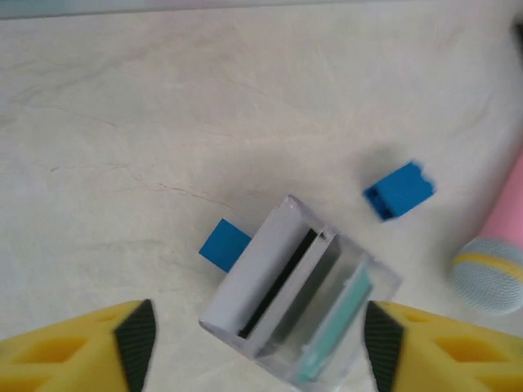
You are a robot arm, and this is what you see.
Operator: How much approach distance remains between the fingertips and the pink toy microphone at (487, 267)?
Robot: About 11 cm.
Operator: How much approach distance remains between the fingertips and the blue block at (224, 247)?
Robot: About 13 cm.
Operator: Should the TCP slide left or right to align with the pink toy microphone at (487, 267)?
Robot: For the pink toy microphone at (487, 267), it's right.
Operator: Can you see if the blue block at (224, 247) is left of the fingertips?
Robot: yes
